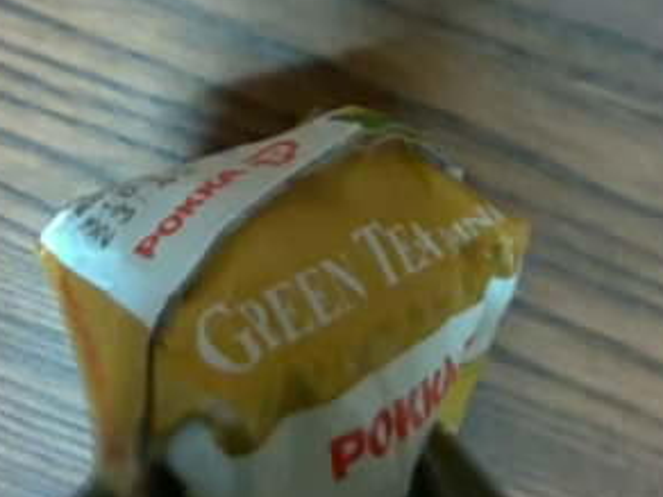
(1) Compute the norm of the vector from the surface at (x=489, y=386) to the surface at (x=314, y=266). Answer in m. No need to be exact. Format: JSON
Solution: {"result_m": 0.06}
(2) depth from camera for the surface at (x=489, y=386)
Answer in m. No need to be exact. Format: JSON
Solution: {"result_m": 0.13}
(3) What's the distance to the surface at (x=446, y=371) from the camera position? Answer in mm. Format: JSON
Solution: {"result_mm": 84}
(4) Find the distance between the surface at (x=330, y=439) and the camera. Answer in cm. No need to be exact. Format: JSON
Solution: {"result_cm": 7}
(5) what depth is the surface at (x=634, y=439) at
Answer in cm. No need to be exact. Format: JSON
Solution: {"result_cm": 13}
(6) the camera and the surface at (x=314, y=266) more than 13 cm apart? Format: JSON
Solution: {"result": false}
